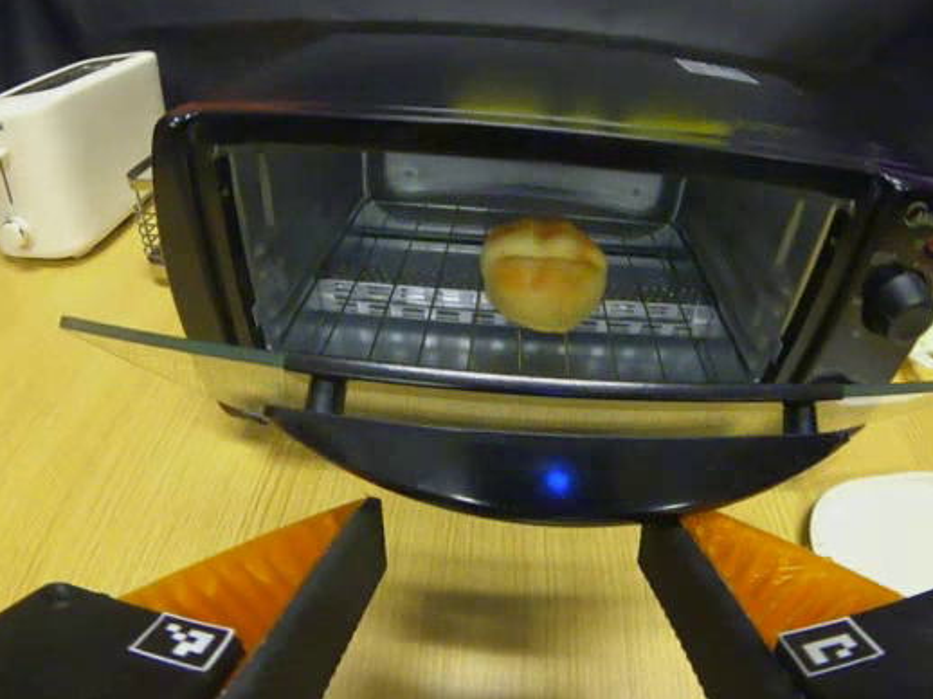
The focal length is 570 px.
<question>will need to grip the round bread roll, how wide is it
Answer in millimetres. No need to be exact. Leave out the unit.</question>
<answer>59</answer>
<question>how far away is the white plate at (912, 534) from the round bread roll at (544, 272)
Answer in millimetres. No need to be exact. Leave out the unit.</question>
<answer>249</answer>
<question>Seen from the camera, which is farther off, the white toaster or the round bread roll?</question>
<answer>white toaster</answer>
<question>From this vantage point, how far off is the white plate? Answer in millimetres. No need to be exact. Leave out the unit.</question>
<answer>215</answer>
